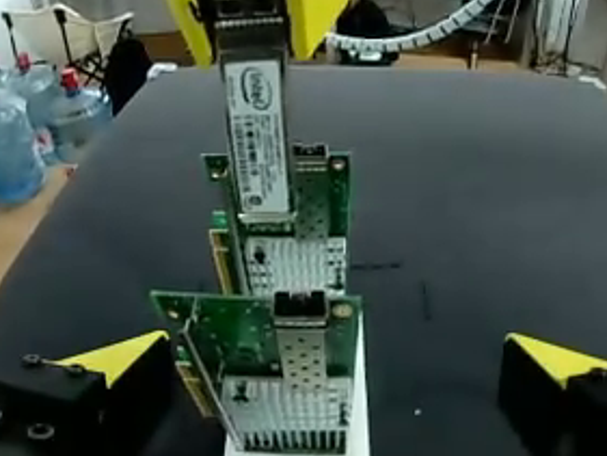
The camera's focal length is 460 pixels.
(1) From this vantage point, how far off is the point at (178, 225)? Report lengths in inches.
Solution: about 15.1 in
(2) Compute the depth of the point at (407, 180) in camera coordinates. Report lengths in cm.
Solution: about 41.7 cm
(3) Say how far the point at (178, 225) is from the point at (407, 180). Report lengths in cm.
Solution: about 21.3 cm
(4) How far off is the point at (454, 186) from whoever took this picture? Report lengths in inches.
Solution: about 16.1 in
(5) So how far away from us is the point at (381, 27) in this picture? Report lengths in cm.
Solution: about 209.8 cm
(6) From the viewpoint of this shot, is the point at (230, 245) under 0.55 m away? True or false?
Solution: true
